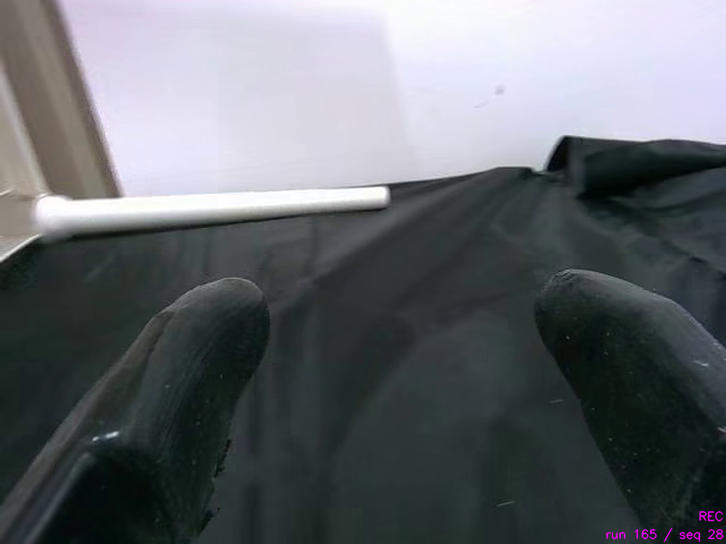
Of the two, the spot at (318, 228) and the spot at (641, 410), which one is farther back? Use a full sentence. Looking at the spot at (318, 228) and the spot at (641, 410), the one further back is the spot at (318, 228).
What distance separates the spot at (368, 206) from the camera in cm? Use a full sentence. From the lens, the spot at (368, 206) is about 56.8 cm away.
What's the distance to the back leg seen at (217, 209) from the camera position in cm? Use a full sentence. Relative to the camera, the back leg seen at (217, 209) sits at a depth of 54.8 cm.
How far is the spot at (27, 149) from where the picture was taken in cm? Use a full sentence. The camera is separated from the spot at (27, 149) by 45.8 cm.
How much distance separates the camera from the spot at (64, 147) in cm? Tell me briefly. The depth of the spot at (64, 147) is 54.1 cm.
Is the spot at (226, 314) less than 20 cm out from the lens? yes
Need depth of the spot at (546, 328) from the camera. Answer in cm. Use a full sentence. The photo places the spot at (546, 328) at a depth of 9.8 cm.
